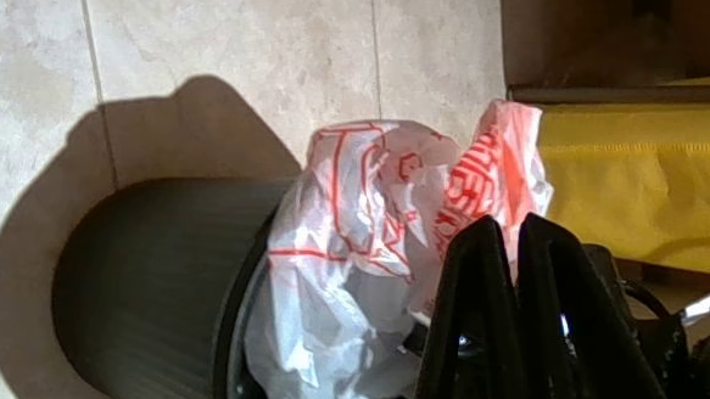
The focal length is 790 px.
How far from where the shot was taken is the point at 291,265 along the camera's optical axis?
421 millimetres

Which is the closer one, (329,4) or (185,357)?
(185,357)

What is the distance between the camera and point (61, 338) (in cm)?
64.3

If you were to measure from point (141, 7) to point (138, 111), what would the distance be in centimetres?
8.3

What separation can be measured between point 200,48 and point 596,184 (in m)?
0.438

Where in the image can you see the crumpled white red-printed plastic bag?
[355,269]

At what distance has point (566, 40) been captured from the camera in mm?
1057

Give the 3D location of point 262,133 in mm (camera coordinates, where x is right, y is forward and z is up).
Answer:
(-85, 766, 61)

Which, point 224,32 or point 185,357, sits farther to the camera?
point 224,32

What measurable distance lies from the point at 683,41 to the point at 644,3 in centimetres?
8.2

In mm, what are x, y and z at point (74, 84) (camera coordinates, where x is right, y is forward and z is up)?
(-215, 650, 87)

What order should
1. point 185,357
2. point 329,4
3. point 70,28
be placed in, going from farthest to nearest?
point 329,4 → point 70,28 → point 185,357

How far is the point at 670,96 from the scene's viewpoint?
0.804m

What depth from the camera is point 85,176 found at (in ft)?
2.161

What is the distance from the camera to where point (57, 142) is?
0.644m

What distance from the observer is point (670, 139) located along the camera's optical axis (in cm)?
78.0

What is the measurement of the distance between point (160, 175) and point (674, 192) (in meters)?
0.512

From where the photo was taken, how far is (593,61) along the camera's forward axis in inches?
42.17
